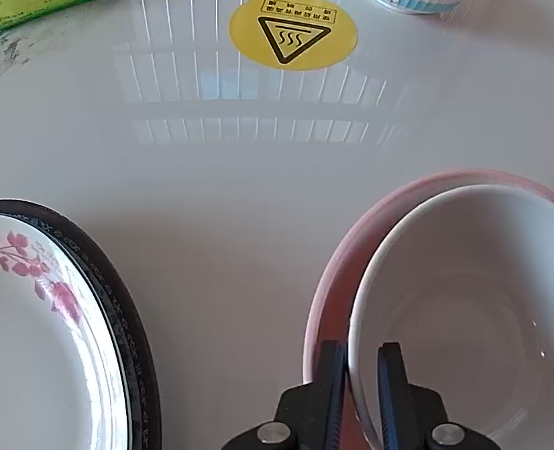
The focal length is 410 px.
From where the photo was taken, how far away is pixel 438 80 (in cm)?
27.9

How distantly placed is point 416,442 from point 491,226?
0.098m

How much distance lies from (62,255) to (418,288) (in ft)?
0.492

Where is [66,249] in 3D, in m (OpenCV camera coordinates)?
(-0.094, 0.010, 0.164)

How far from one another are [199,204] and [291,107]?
87 millimetres

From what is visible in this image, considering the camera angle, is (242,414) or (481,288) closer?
(481,288)

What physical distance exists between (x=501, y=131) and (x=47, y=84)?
1.100 feet

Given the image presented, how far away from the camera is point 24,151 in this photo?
23.3 cm

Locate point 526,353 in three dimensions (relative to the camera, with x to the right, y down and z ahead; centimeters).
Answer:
(10.7, 5.7, 15.0)

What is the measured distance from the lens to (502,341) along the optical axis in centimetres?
15.4

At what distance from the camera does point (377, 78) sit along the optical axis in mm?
273

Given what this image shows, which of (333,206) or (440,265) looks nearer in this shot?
(440,265)

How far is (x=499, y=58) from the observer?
0.988 feet

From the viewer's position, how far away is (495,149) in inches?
10.05

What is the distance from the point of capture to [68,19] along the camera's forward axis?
288 mm

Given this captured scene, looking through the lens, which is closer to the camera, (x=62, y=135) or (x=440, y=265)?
(x=440, y=265)

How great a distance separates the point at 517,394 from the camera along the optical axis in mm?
146
